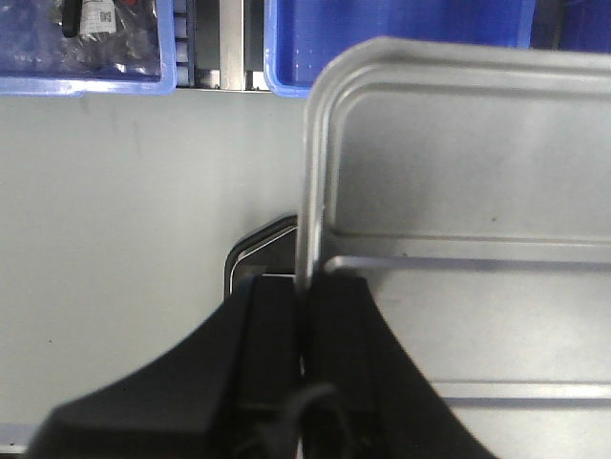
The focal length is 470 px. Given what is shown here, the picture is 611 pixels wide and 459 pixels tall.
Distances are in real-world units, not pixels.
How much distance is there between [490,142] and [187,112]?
912mm

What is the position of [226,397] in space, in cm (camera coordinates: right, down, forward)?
(-1.0, 2.8, 7.0)

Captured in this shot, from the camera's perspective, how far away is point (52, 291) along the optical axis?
100.2 centimetres

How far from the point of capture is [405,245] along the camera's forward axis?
0.434 feet

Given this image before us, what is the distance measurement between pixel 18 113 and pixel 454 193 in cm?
108.4

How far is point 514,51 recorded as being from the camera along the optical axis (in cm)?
11.9

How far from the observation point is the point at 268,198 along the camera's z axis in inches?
41.97

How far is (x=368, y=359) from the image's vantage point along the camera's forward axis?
0.09 m

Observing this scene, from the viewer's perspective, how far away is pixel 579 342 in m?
0.14

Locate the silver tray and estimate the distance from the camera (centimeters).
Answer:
(458, 173), 13.0 centimeters

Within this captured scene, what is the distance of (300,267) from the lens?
0.12 m

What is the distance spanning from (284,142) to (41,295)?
617mm

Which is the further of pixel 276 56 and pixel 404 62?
pixel 276 56

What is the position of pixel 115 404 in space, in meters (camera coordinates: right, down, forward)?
(-0.024, 0.026, 0.063)

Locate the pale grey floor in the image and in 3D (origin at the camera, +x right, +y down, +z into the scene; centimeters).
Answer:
[125, 209], at (-35.0, 0.5, 97.1)

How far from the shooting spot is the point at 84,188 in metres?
1.03

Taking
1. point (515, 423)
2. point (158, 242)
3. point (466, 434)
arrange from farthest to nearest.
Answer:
point (158, 242) → point (515, 423) → point (466, 434)

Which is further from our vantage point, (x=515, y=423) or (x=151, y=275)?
(x=151, y=275)

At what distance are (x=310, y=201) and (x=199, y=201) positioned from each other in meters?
0.88
